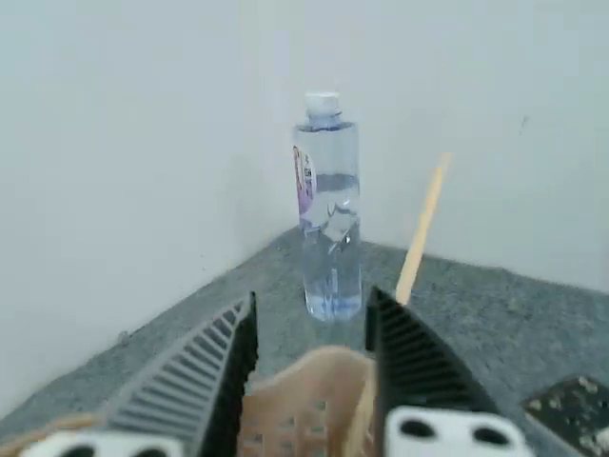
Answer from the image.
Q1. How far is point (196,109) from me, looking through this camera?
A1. That's 52.4 centimeters.

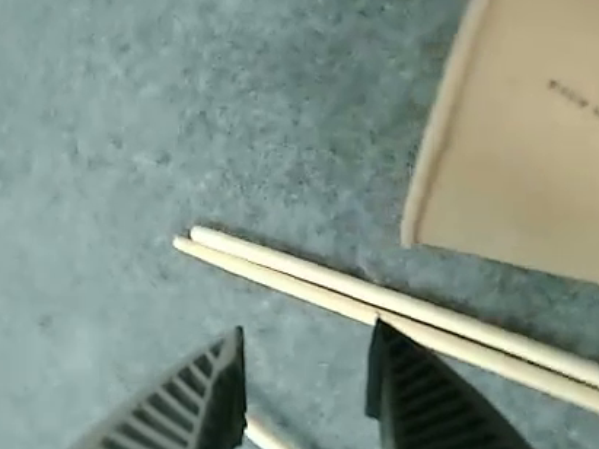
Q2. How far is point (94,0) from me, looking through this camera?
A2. That's 25.0 centimeters.

